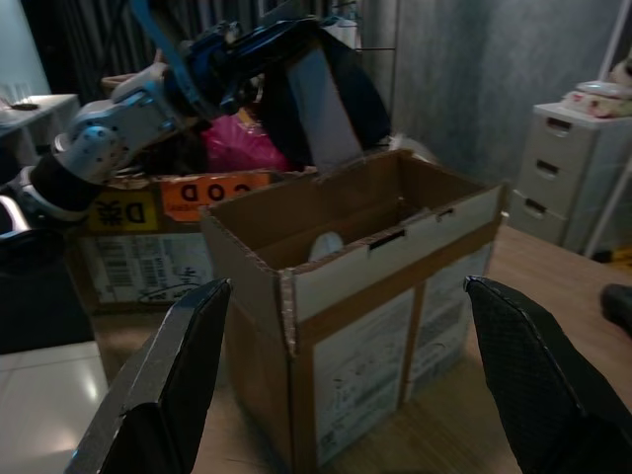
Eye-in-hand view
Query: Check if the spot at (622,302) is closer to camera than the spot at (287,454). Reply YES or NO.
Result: NO
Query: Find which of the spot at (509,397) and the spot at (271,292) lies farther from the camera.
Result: Probably the spot at (271,292).
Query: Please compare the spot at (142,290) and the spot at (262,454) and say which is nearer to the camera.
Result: The spot at (262,454) is nearer the lens.
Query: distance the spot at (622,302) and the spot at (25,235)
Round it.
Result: I get 67 centimetres.
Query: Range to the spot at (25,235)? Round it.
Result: The depth is 38 centimetres.
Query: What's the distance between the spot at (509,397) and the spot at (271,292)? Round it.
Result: It's about 15 centimetres.
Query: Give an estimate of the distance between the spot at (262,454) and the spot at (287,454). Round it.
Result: 5 centimetres or so.
